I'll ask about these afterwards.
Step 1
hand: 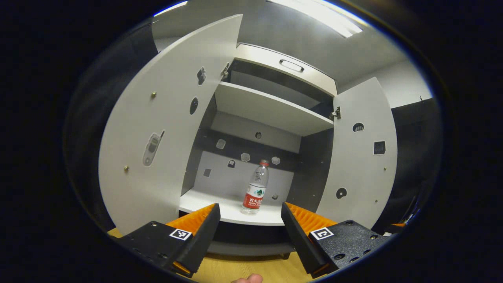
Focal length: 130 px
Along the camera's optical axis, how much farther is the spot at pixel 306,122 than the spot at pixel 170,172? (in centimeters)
27.7
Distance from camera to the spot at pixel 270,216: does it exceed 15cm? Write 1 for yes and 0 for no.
1
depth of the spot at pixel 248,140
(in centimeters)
61.2
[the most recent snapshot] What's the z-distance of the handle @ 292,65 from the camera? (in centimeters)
38.1
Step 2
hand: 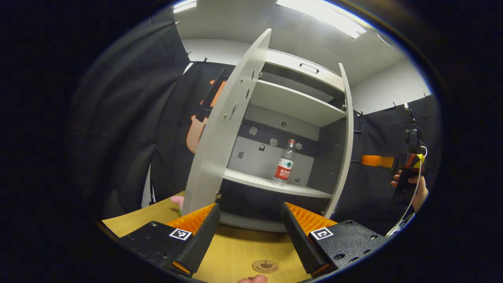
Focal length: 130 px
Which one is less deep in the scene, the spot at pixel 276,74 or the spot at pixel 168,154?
spot at pixel 276,74
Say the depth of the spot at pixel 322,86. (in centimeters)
54.4
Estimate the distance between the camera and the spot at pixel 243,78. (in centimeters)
25.4
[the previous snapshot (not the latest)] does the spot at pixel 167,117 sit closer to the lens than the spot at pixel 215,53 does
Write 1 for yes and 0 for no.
1
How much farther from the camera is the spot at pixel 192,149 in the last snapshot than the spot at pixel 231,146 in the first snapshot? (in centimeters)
21.3
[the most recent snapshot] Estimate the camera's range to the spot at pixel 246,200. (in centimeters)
62.7
